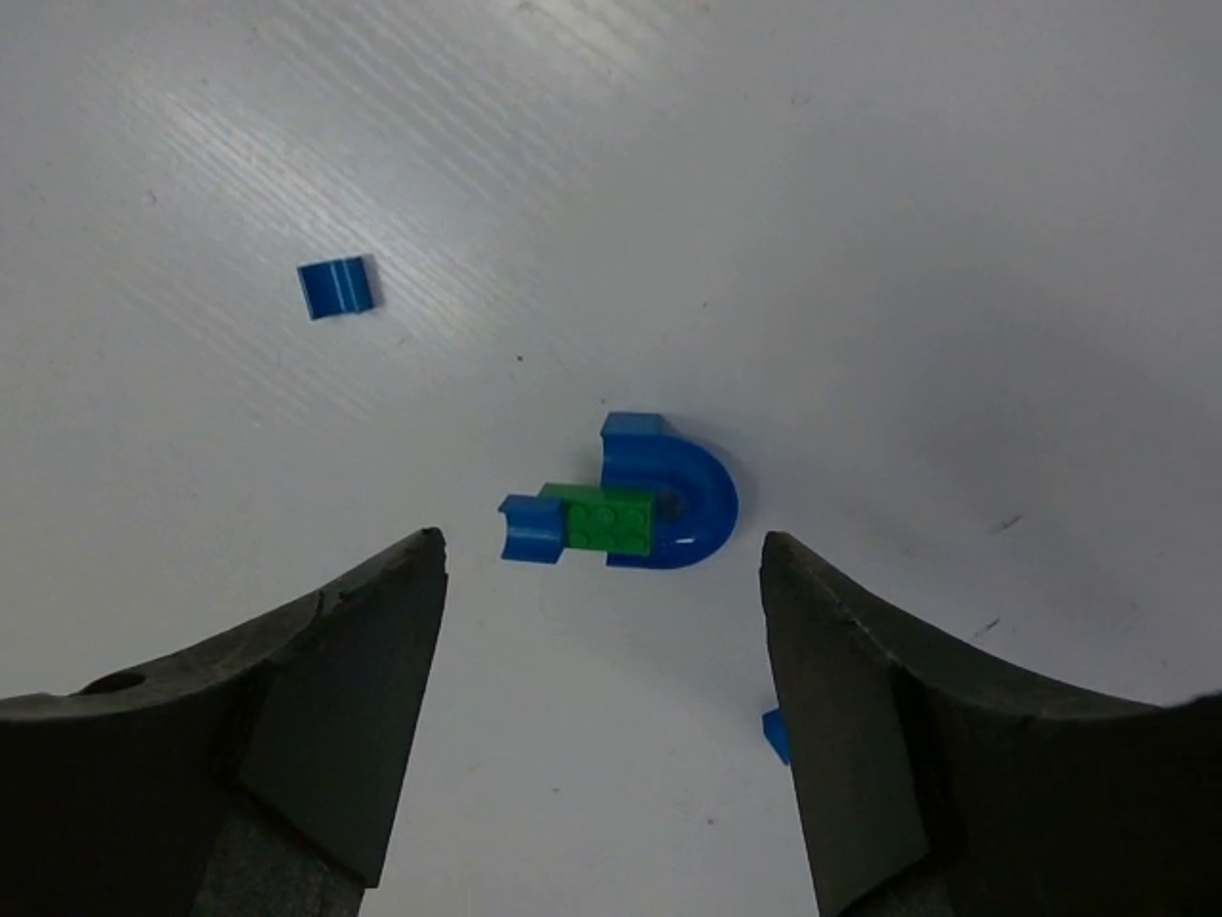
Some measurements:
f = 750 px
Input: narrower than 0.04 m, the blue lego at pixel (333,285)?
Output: Yes.
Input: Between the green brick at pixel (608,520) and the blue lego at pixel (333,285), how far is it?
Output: 0.105 m.
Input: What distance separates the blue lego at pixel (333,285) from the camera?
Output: 0.216 m.
